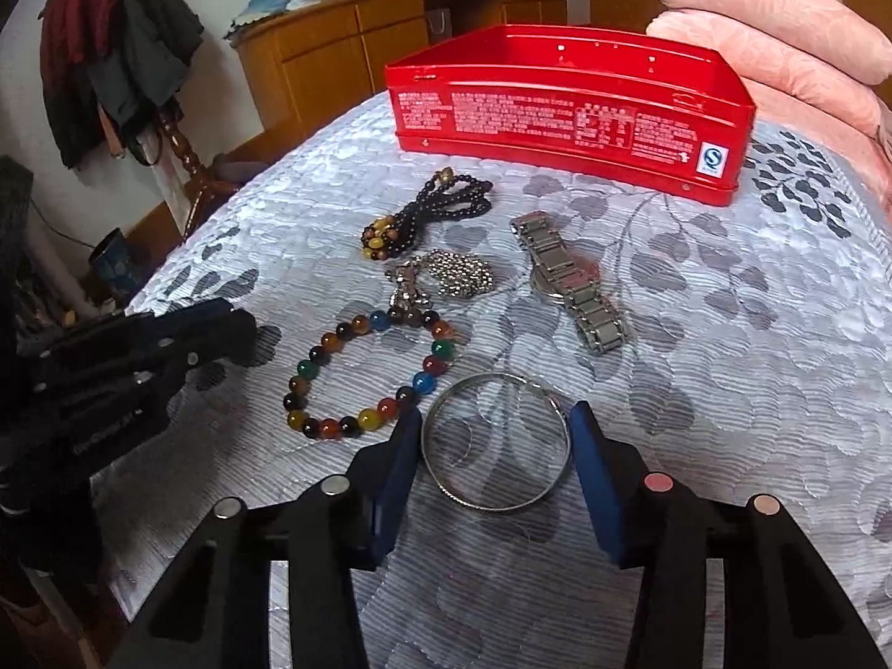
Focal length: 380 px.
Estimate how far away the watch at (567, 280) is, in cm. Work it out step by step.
Physical size ≈ 2.2 cm
Endpoints: (547, 298), (586, 265)
Size in the image = √((586 - 547)² + (298 - 265)²) = 51 px
Depth = focal length × physical size / size in the image = 380 × 2.2 / 51 = 16.4 cm
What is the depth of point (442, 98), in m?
0.223
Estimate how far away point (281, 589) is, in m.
0.087
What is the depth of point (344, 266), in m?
0.184
